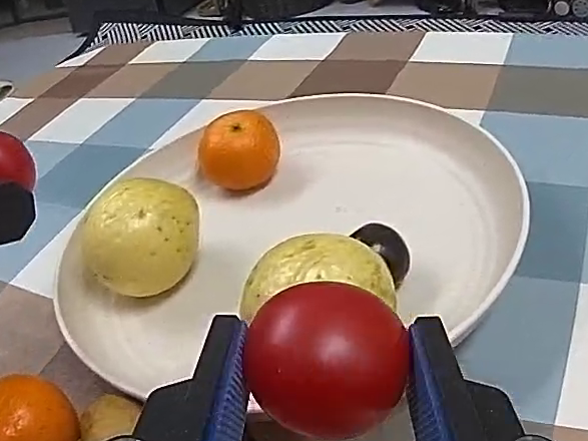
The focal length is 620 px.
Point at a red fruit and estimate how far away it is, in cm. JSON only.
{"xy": [327, 351], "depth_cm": 10.4}
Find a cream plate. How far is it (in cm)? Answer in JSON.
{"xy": [405, 165], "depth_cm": 30.0}
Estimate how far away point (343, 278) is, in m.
0.180
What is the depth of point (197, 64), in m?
0.489
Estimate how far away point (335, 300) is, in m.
0.112
